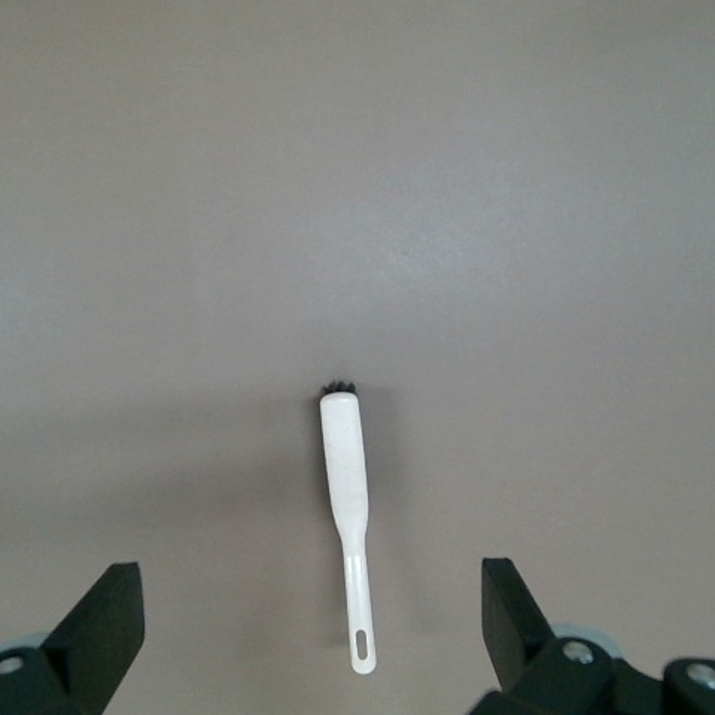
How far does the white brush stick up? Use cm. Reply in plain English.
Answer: In this pose, the height of the white brush is 6.8cm.
